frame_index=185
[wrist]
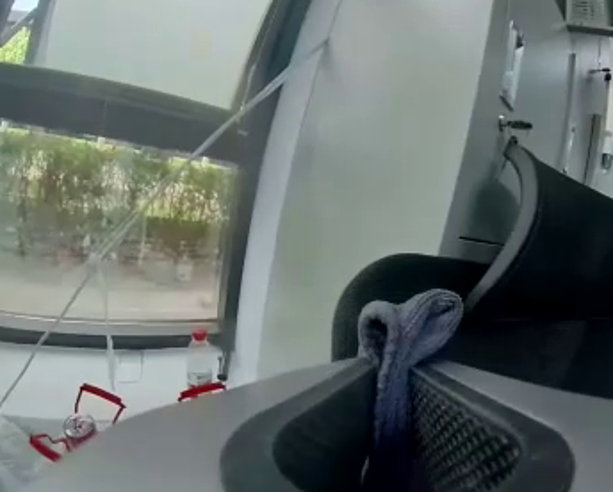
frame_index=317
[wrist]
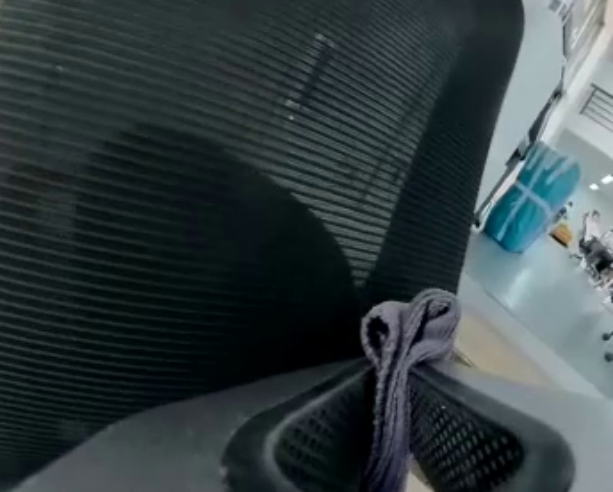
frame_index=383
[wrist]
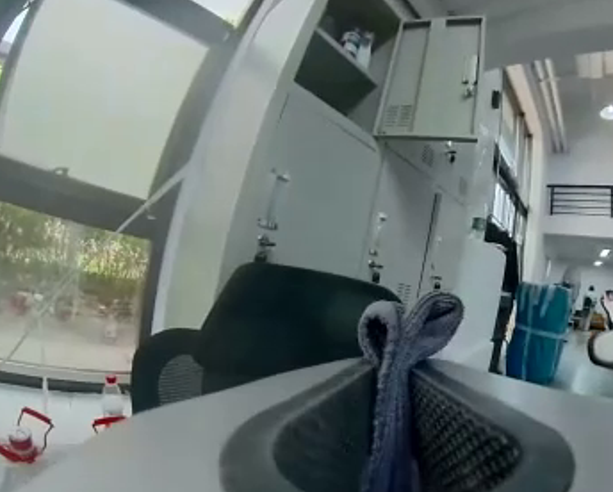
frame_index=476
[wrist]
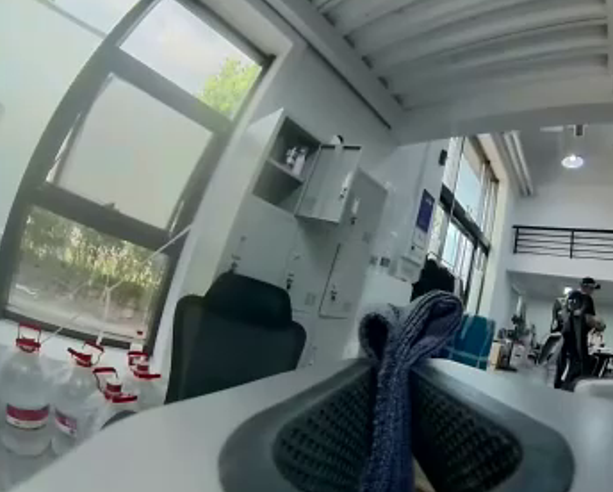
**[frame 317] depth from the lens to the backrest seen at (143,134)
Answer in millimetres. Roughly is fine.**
131 mm, roughly.

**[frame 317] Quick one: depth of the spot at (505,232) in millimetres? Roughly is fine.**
About 1842 mm.

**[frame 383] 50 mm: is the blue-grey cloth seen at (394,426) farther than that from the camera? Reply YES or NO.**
YES

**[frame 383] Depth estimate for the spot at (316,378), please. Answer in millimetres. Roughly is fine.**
Somewhere near 88 mm.

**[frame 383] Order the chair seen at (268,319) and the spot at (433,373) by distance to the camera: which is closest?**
The spot at (433,373) is closer to the camera.

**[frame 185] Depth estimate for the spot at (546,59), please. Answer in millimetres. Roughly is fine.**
Its depth is about 244 mm.

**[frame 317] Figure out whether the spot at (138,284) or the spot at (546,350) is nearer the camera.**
The spot at (138,284), I think.

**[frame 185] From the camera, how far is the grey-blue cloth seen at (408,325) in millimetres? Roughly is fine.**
Somewhere near 92 mm.

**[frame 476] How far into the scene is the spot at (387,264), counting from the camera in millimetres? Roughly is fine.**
Close to 1902 mm.

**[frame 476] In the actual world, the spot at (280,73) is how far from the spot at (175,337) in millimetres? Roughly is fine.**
About 1697 mm.

